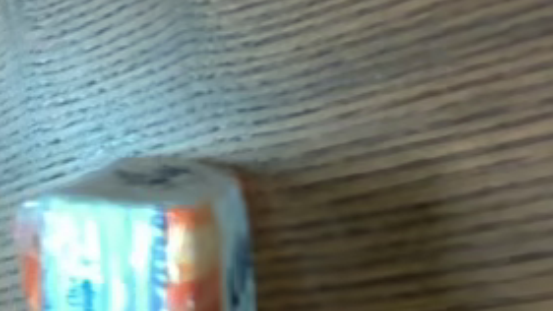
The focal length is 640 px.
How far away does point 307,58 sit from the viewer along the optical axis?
0.356ft

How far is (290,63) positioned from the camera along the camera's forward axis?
0.109 meters

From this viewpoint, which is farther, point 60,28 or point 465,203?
point 60,28

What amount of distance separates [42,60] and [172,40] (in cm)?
2.9

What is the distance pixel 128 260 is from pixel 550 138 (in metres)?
0.065

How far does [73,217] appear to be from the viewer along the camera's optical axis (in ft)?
0.220

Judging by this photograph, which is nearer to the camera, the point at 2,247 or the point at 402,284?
the point at 402,284

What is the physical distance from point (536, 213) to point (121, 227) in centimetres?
6.3

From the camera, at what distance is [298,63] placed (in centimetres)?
10.9

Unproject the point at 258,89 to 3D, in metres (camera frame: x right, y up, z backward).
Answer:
(-0.003, 0.011, -0.111)

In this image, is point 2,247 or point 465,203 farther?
point 2,247

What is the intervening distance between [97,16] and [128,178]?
0.152 feet

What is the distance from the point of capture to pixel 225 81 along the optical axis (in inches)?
4.44

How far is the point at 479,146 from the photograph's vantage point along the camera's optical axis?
101mm

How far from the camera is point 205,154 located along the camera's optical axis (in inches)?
4.47

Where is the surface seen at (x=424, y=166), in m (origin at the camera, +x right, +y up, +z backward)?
(0.022, -0.002, -0.103)

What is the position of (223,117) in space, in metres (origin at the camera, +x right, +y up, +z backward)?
(-0.010, 0.007, -0.113)

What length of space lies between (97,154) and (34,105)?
18 mm

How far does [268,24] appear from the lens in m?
0.111

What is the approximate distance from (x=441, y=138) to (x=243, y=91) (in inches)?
1.32

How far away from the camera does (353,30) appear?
106 mm
